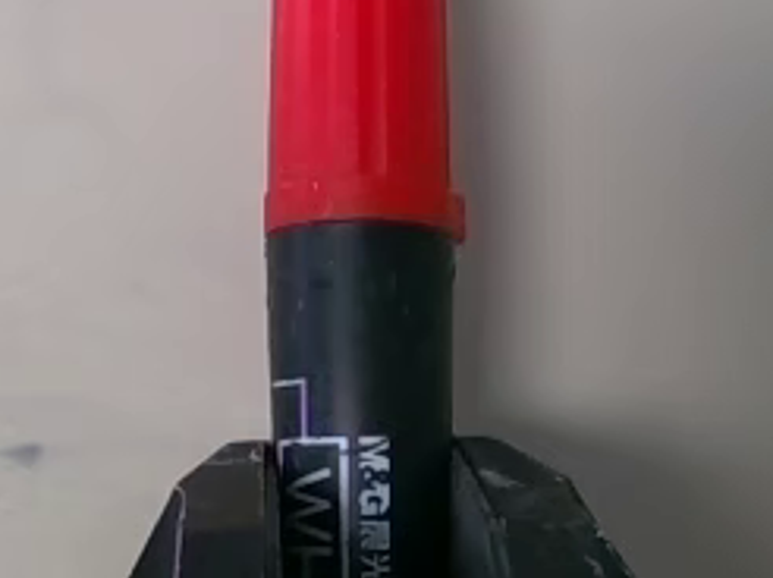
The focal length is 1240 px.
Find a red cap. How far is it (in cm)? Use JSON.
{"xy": [362, 51], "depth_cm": 11.6}
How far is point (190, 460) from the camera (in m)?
0.137
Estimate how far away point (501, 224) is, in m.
0.134
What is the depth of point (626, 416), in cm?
13.1
